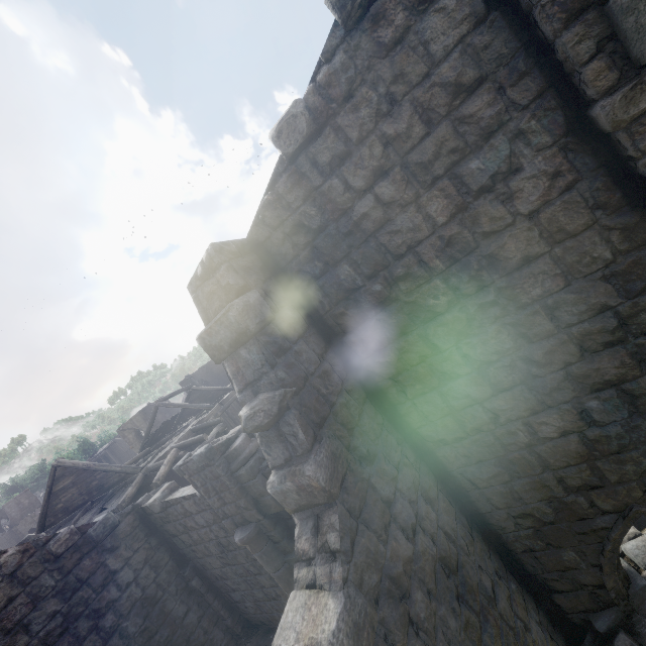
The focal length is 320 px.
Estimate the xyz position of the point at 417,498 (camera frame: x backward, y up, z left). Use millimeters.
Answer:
(-4629, -2510, -1353)

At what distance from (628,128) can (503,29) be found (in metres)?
1.52

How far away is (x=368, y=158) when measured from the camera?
400cm

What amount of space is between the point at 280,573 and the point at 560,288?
7915 mm

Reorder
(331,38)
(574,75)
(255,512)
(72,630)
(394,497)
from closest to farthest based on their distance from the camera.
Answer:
(574,75) < (331,38) < (394,497) < (255,512) < (72,630)

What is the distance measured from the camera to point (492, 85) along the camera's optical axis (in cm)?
335

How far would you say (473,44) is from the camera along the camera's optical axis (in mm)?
3283

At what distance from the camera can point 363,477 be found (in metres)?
4.03

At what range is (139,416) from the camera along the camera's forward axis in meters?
42.1

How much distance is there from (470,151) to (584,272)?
6.16ft

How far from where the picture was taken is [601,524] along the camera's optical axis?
15.6 ft

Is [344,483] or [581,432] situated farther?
[581,432]

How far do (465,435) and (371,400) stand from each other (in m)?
1.51

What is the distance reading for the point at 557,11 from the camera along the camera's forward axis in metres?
2.79

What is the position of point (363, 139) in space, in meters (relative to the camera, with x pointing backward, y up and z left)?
(-3.95, 2.24, -0.50)

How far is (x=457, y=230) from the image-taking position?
13.0 feet

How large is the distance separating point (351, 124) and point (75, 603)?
1213 centimetres

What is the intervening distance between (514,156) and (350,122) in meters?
1.90

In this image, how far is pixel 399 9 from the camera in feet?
11.1

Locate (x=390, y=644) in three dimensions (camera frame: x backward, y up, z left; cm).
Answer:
(-304, -302, -63)

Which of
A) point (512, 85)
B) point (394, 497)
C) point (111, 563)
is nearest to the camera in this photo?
point (512, 85)

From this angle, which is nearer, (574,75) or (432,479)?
(574,75)
